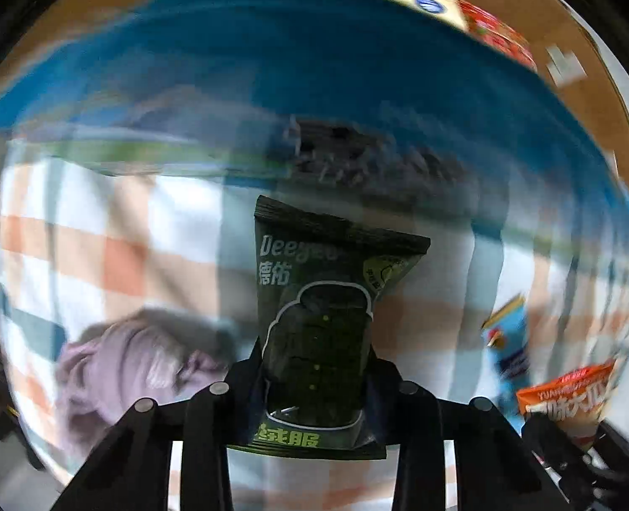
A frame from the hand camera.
farther from viewpoint the spot at (389, 483) vs the dark green snack packet at (322, 322)	The spot at (389, 483).
the blue sachet at (511, 343) range from camera	13 cm.
closer one (the spot at (340, 281), the spot at (216, 406))	The spot at (216, 406).
farther target (the spot at (290, 190), the spot at (307, 452))	The spot at (290, 190).
measured depth of the checked bedcover at (120, 259)	10 cm.
